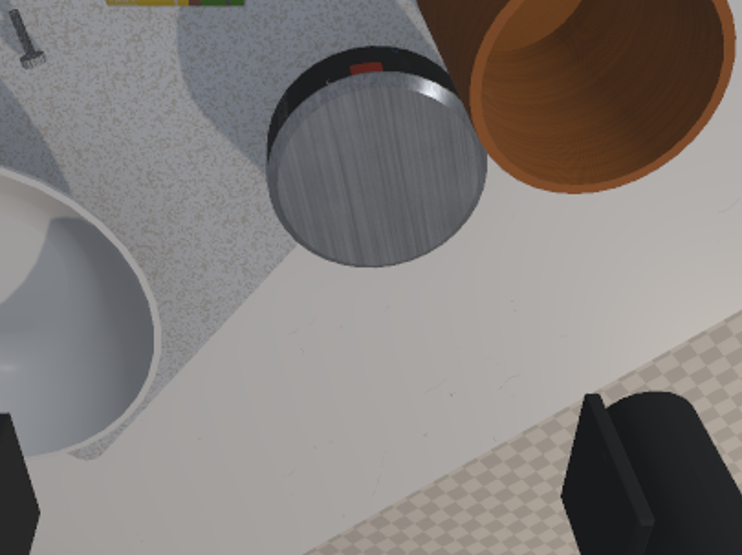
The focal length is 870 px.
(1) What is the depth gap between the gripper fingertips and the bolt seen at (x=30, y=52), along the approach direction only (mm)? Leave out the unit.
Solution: 237
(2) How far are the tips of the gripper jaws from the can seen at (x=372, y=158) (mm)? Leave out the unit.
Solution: 222
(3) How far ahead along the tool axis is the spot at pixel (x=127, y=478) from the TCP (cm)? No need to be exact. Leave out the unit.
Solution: 24
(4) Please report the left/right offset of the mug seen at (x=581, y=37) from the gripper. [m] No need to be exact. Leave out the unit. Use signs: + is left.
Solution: -0.11
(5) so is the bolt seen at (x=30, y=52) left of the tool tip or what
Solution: yes
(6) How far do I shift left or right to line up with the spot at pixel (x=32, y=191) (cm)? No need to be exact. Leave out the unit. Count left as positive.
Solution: +10
